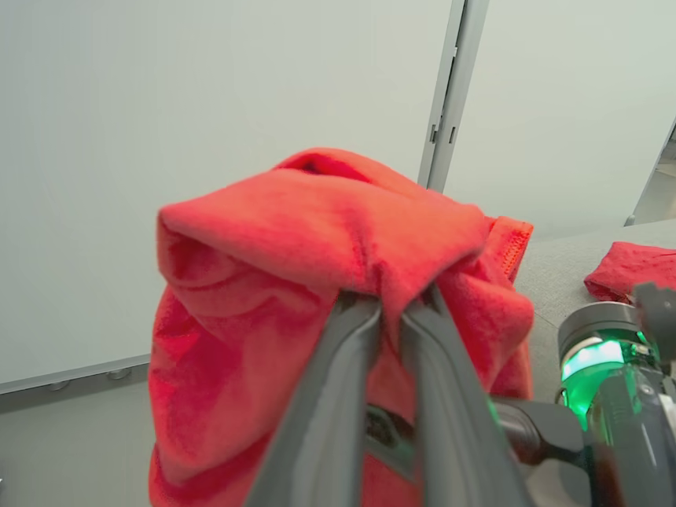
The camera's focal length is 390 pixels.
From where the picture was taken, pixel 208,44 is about 51.2 centimetres away.
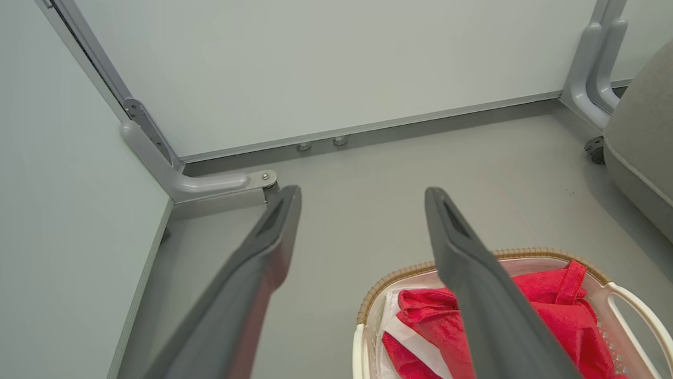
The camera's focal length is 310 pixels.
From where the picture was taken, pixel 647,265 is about 47.5 centimetres away.
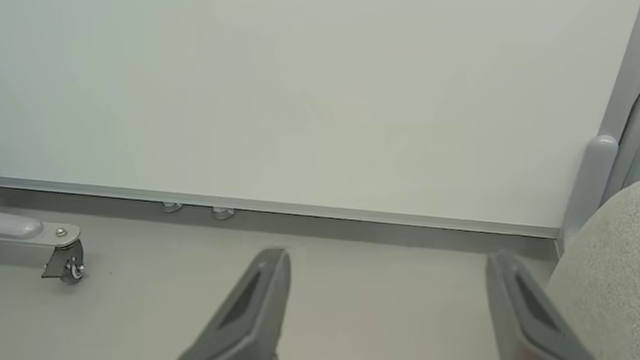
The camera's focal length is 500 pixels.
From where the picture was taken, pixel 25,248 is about 84.1 centimetres away.
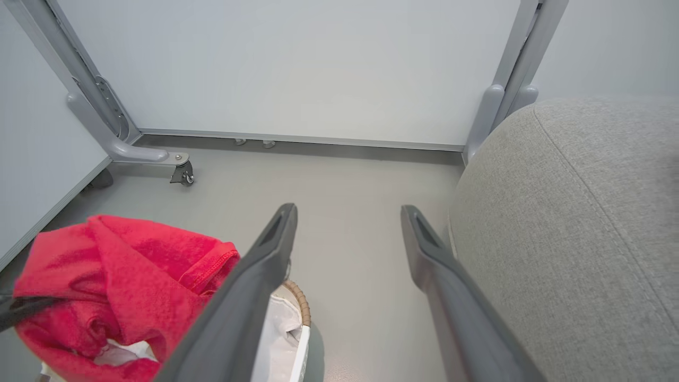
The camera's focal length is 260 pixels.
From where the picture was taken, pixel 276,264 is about 8.7 centimetres away.
